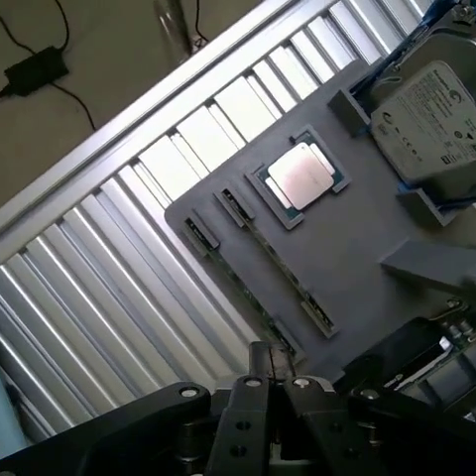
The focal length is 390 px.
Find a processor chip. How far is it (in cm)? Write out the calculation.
Location: (299, 178)
Edges: (276, 194), (325, 157)
Span in pixels = √((325 − 276)² + (194 − 157)²) = 61 px
Physical span ≈ 4.8 cm
Distance from the camera = focal length × physical span ÷ span in pixels = 390 × 4.8 ÷ 61 = 30.7 cm
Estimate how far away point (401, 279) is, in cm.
32.2
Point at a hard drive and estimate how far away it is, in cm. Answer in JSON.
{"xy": [462, 129], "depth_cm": 21.4}
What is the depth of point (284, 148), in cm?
31.7
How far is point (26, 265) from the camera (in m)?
0.33
